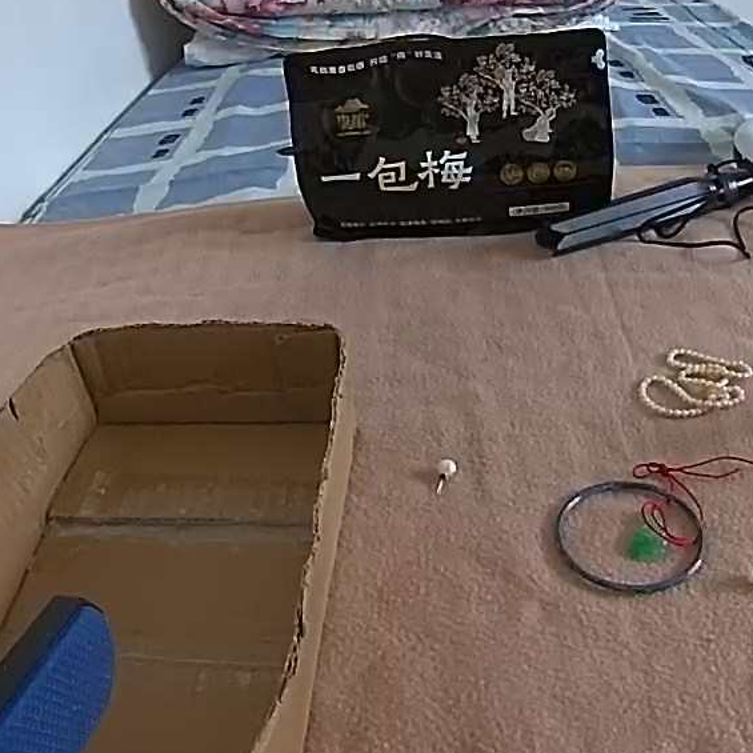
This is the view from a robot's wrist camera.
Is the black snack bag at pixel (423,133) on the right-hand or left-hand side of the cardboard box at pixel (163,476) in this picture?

right

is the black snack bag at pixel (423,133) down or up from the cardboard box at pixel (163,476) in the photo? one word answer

up

